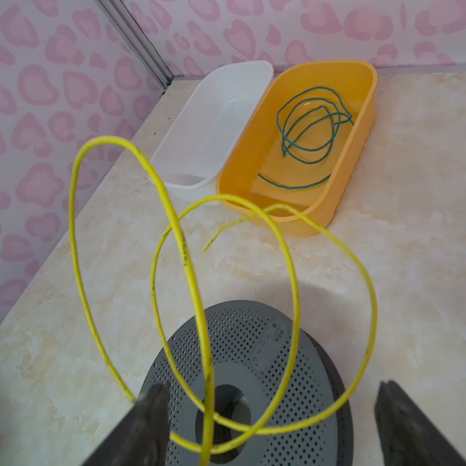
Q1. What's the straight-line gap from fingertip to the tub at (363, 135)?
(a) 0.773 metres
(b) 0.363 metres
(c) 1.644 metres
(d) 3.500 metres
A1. (b) 0.363 metres

